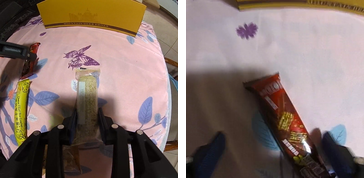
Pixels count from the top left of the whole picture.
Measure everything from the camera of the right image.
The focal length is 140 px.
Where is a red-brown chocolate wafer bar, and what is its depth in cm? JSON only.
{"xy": [289, 132], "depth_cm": 11.4}
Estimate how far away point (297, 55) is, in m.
0.145
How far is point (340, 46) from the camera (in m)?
0.147
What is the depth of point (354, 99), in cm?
13.3
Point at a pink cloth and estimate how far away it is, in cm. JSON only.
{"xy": [318, 48], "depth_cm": 14.7}
